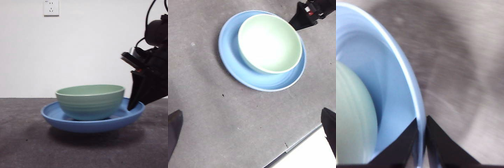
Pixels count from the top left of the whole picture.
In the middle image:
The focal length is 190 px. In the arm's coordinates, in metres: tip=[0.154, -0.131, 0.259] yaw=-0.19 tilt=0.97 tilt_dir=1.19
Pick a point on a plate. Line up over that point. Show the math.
Plate: pixel (231, 52)
Going straight down, the gripper lands at: (215, 164)
Gap right in the image: about 0.006 m
Gap up in the image: about 0.210 m
Image right, in the arm's axes = (cos(yaw), sin(yaw)) = (cos(-0.19), sin(-0.19)) = (0.982, -0.189)
Image up, in the arm's axes = (-sin(yaw), cos(yaw)) = (0.189, 0.982)
Move = gap right * image right + gap up * image up = 0.006 * (0.982, -0.189) + 0.210 * (0.189, 0.982) = (0.046, 0.205) m
Target = tip + move = (0.154, -0.131) + (0.046, 0.205) = (0.200, 0.074) m
Length of the move = sqrt(0.046^2 + 0.205^2) = 0.210 m
Lined up to begin with (within 0.02 m)? 0.210 >= 0.02, so no
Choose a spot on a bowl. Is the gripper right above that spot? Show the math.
Bowl: pixel (270, 42)
Going straight down, the gripper lands at: (215, 164)
Gap right in the image: about 0.099 m
Gap up in the image: about 0.259 m
Image right, in the arm's axes = (cos(yaw), sin(yaw)) = (cos(-0.19), sin(-0.19)) = (0.982, -0.189)
Image up, in the arm's axes = (-sin(yaw), cos(yaw)) = (0.189, 0.982)
Move = gap right * image right + gap up * image up = 0.099 * (0.982, -0.189) + 0.259 * (0.189, 0.982) = (0.146, 0.236) m
Target = tip + move = (0.154, -0.131) + (0.146, 0.236) = (0.300, 0.105) m
Length of the move = sqrt(0.146^2 + 0.236^2) = 0.278 m
Lined up (within 0.02 m)? 0.278 >= 0.02, so no
